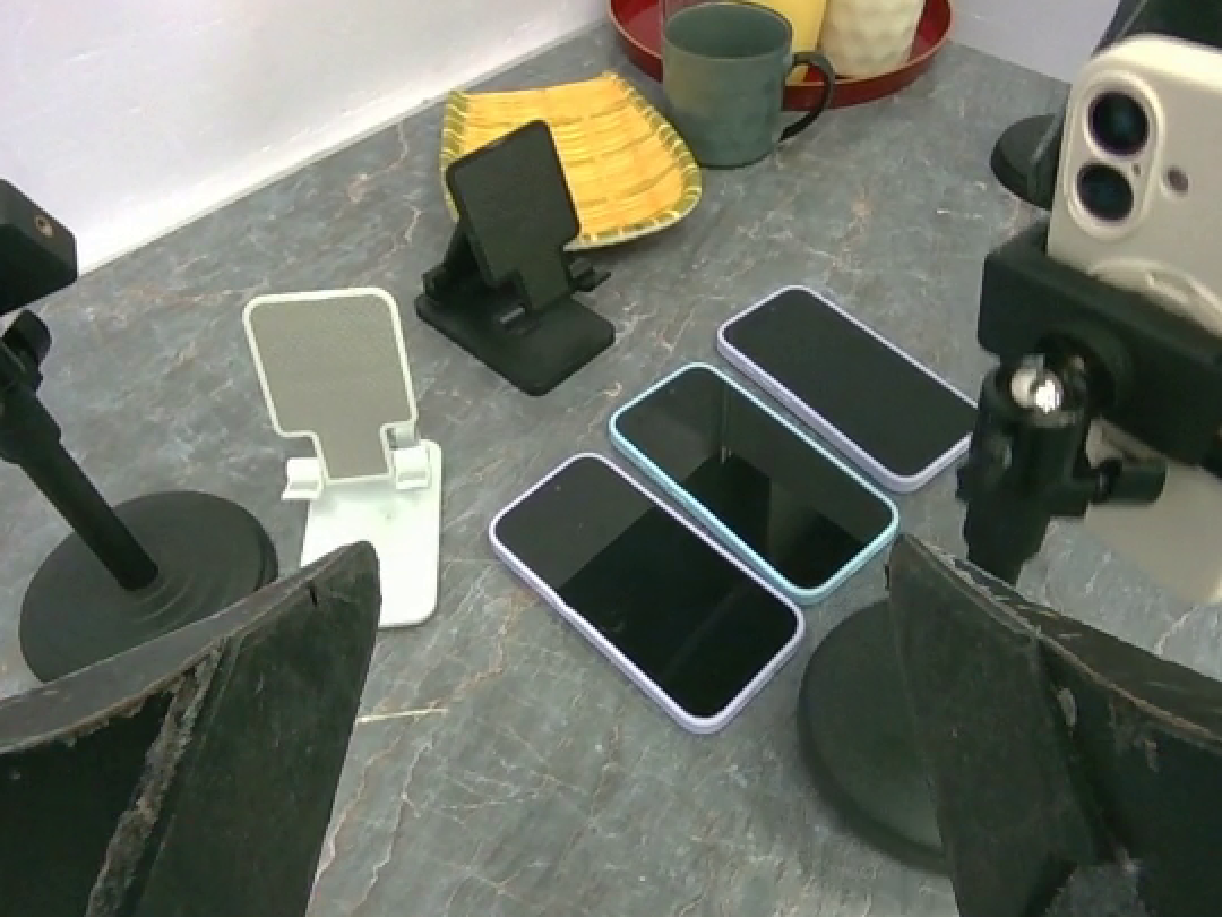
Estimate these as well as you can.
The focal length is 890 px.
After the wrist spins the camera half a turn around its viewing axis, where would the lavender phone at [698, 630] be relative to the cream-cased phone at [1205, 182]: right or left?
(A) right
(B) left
A
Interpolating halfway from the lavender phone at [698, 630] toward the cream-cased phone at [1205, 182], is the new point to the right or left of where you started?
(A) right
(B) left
A
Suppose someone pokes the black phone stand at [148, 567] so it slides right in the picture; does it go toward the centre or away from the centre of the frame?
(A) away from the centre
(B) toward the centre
B
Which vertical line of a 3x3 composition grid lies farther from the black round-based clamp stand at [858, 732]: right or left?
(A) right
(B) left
B
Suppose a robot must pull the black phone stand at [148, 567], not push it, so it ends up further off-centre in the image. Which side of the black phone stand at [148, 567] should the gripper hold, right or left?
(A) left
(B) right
A
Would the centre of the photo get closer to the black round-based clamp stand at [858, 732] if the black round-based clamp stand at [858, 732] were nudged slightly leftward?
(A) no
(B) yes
B
